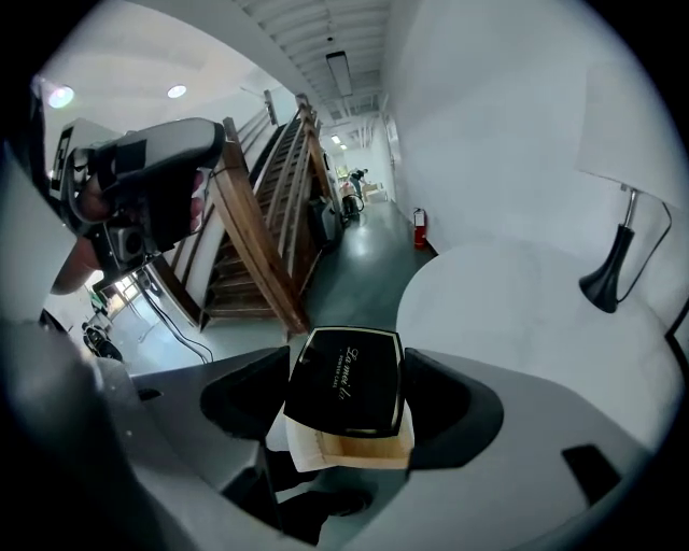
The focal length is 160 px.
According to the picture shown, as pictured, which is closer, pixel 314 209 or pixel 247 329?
pixel 247 329

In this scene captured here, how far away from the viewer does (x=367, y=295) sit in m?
1.444

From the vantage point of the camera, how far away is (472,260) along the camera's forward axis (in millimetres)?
283

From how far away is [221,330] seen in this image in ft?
4.574

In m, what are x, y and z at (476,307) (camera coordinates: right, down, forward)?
(0.201, 0.055, 0.201)

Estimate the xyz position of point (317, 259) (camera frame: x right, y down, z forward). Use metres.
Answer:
(-0.324, -0.135, 2.005)

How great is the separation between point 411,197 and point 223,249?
2.668 m

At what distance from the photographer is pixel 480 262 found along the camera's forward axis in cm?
27.3

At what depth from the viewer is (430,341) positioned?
186 millimetres

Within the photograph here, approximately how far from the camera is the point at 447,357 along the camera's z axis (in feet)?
0.236

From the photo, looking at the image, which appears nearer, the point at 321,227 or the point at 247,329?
the point at 247,329

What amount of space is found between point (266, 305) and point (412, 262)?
1529 mm

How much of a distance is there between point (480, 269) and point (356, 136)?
16.001 ft

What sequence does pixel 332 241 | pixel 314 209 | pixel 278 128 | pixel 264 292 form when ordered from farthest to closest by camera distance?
pixel 278 128 > pixel 332 241 > pixel 314 209 > pixel 264 292

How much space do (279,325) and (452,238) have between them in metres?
1.596

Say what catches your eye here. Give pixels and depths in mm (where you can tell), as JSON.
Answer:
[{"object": "open drawer", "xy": [371, 450]}, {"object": "slanting wooden staircase", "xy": [259, 236], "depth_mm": 811}, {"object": "makeup compact", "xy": [346, 378], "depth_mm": 87}]

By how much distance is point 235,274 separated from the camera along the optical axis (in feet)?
5.522

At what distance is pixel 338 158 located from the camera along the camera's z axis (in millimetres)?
3974
